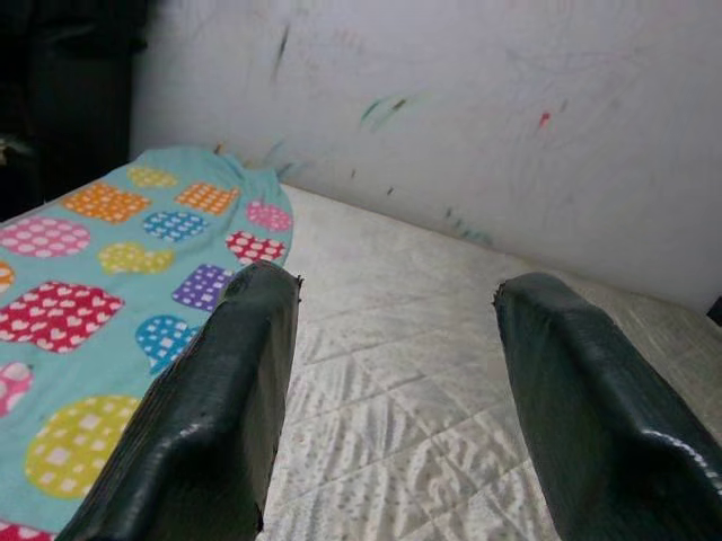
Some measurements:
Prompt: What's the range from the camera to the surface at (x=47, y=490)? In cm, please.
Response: 46.2

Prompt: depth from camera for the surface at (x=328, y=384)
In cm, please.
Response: 69.8

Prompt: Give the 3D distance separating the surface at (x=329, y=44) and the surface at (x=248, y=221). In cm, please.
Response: 54.6

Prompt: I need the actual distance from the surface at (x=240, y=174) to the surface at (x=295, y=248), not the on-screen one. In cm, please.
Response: 36.5

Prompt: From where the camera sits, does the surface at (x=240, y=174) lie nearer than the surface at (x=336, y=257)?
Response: No.

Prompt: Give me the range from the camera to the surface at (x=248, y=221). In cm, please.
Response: 107.3

